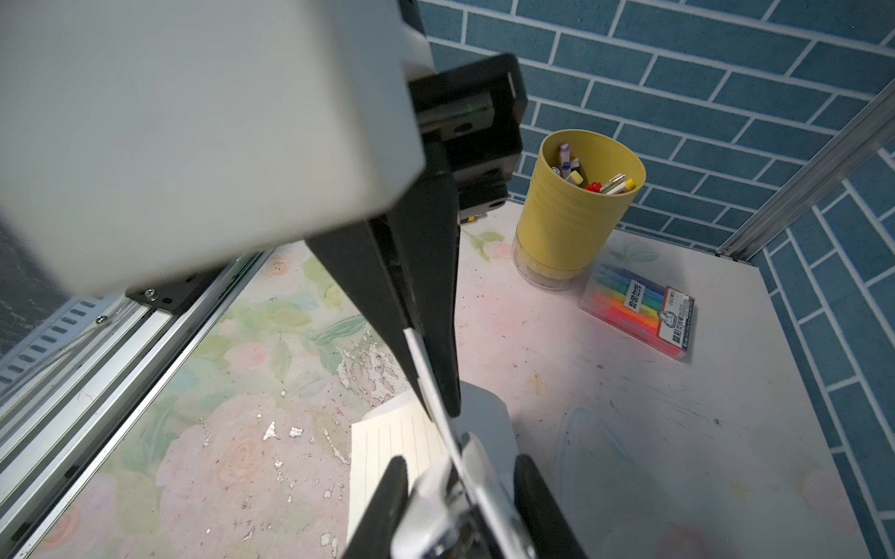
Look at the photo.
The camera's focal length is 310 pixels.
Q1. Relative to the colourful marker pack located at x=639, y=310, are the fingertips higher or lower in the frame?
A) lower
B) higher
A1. A)

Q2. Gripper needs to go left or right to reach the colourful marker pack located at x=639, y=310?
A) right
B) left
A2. A)

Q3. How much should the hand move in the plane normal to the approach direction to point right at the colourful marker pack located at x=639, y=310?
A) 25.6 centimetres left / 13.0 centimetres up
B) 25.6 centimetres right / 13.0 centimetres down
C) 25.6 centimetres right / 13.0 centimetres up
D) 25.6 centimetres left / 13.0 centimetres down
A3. B)

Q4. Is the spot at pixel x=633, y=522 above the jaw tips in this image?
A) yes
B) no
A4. B)

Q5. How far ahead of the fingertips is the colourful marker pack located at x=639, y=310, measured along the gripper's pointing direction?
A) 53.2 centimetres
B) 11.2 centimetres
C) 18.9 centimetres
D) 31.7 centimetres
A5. D)

